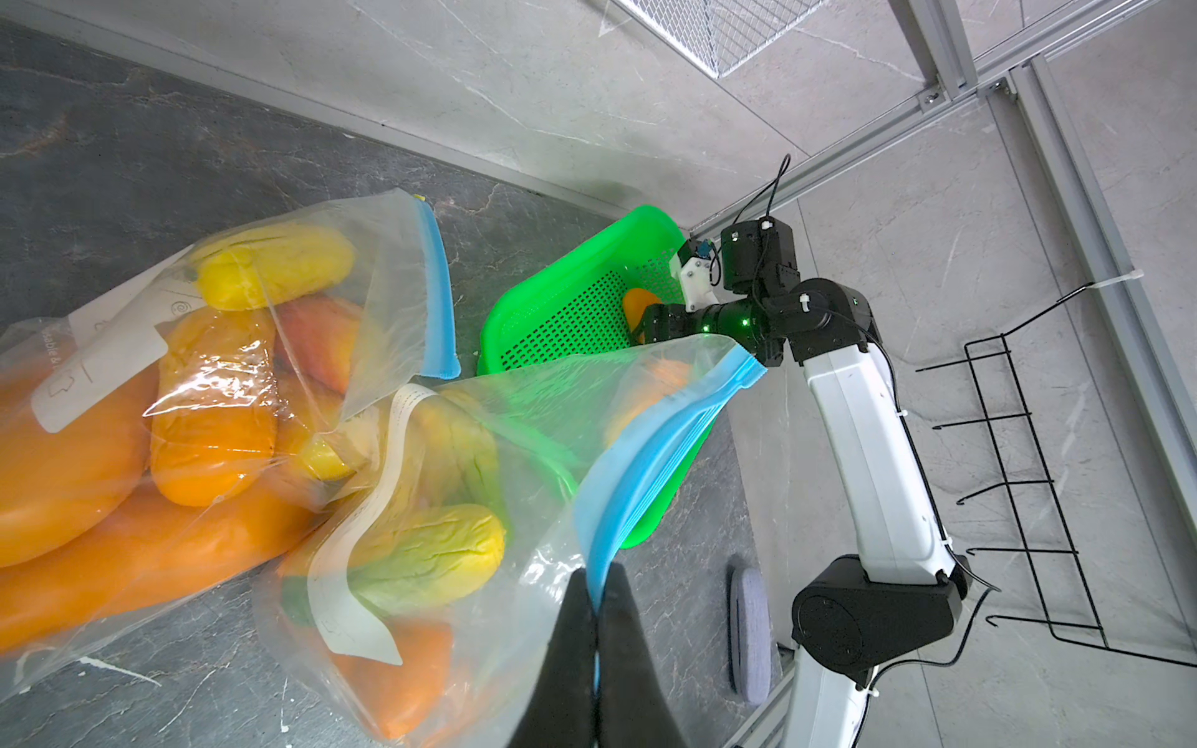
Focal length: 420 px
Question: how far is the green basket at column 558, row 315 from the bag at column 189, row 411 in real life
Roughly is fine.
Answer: 36 centimeters

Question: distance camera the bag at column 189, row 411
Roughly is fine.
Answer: 21 centimeters

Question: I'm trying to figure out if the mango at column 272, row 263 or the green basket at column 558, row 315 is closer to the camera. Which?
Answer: the mango

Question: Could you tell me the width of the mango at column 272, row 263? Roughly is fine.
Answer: 4 centimeters

